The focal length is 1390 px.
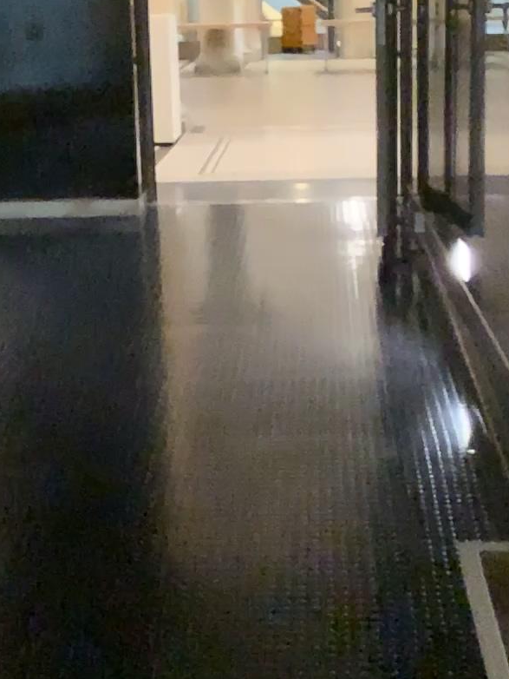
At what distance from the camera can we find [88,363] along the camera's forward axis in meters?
4.93

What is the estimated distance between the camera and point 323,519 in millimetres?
3699

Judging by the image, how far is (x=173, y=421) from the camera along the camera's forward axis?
438 cm

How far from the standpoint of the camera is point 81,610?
10.7 feet

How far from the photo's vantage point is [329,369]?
15.7ft

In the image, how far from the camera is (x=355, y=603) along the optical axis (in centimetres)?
327

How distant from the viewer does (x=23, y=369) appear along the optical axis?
4.89 meters

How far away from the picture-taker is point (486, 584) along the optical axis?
337 cm
